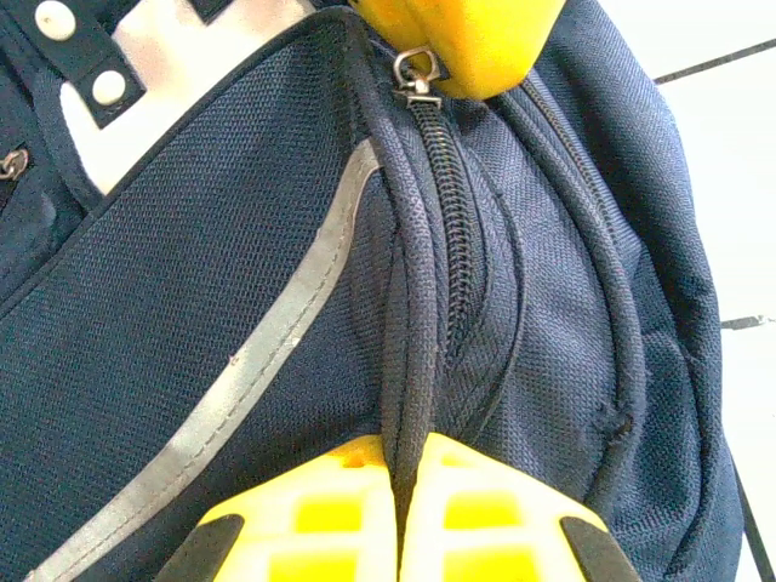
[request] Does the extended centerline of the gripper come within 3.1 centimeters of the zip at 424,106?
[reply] no
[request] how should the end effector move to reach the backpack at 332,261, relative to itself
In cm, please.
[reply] 1.3 centimeters left / 3.2 centimeters up / 2.9 centimeters forward
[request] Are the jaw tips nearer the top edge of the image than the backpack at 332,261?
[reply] no
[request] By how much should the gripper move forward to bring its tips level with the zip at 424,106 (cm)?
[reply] 3.9 centimeters
